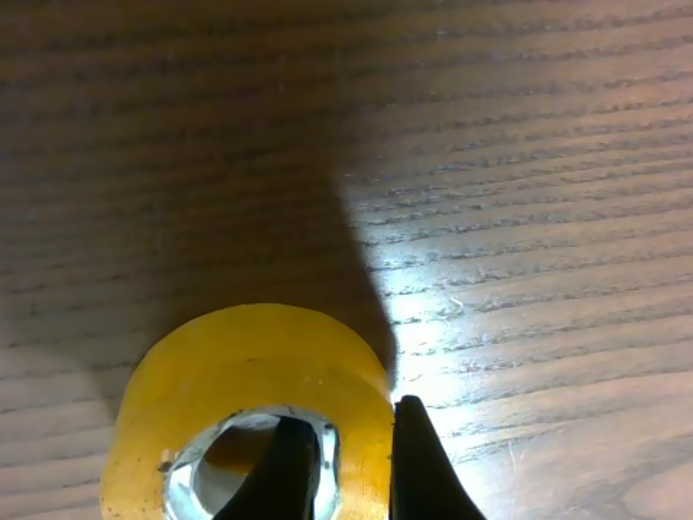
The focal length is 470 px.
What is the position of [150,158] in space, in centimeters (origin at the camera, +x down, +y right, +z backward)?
(-1.6, -3.2, -7.5)

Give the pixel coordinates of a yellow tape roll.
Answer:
[249,412]

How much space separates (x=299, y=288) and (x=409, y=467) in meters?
0.038

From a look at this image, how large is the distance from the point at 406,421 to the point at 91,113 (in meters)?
0.072

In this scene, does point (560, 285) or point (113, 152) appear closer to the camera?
point (113, 152)

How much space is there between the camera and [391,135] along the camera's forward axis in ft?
0.263

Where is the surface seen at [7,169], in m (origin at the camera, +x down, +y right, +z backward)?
(-0.014, -0.054, -0.073)

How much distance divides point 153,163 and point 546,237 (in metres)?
0.074

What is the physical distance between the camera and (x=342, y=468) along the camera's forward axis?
8.4 cm

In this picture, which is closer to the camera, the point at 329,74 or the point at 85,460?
the point at 329,74

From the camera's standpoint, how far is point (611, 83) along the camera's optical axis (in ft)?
0.271

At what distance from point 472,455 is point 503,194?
0.069 metres

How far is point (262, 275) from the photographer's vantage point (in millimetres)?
87

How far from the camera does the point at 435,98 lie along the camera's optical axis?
0.079 meters

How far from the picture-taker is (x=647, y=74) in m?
0.083

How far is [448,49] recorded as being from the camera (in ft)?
0.248

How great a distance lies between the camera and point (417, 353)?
0.101 meters
